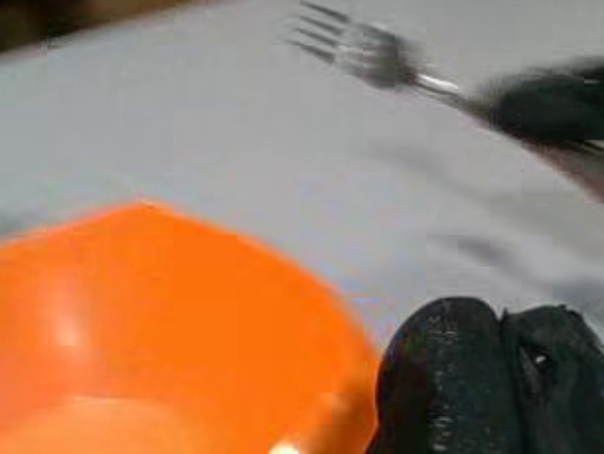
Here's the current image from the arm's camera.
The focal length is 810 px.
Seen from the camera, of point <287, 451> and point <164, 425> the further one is point <164, 425>.
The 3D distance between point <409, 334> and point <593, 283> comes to 12 in.
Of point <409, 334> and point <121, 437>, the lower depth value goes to point <409, 334>.
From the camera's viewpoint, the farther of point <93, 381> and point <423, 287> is point <423, 287>.
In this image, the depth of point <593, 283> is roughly 14 in.
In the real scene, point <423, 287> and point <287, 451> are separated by 7 in, point to point.
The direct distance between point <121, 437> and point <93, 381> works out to 1 in.
